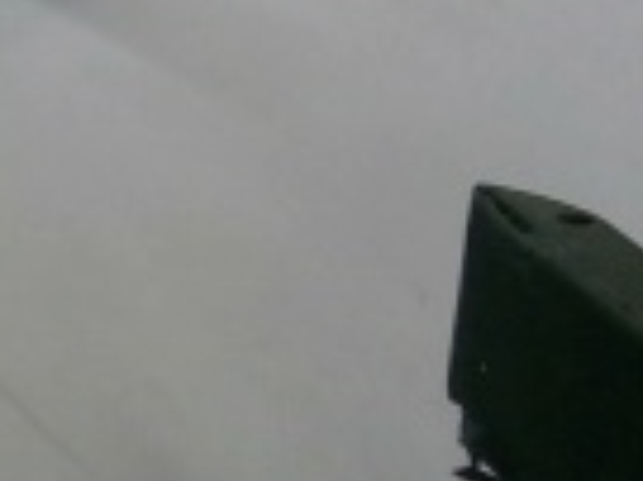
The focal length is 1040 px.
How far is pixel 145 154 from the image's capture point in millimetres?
198

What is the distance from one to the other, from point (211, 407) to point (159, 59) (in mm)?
82

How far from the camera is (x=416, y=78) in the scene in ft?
0.702

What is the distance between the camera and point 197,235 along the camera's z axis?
187 millimetres

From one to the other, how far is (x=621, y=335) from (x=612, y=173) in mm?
123

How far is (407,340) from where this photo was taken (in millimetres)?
177

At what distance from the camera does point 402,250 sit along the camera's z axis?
18.8 cm

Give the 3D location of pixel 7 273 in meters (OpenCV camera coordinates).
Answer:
(-0.056, 0.006, 0.178)

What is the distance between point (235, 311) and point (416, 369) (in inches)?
1.20

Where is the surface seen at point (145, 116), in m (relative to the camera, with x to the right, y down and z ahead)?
(-0.035, -0.025, 0.204)

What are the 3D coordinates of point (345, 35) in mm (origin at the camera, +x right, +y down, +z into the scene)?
(4, -43, 221)

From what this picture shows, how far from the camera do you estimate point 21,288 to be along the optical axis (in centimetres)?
17.7

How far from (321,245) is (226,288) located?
0.062ft

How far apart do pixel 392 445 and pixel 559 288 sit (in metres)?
0.080

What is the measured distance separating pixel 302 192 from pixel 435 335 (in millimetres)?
36

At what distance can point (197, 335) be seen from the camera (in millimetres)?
174

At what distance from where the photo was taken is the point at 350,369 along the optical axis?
172 mm

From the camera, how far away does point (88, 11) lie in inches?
8.74
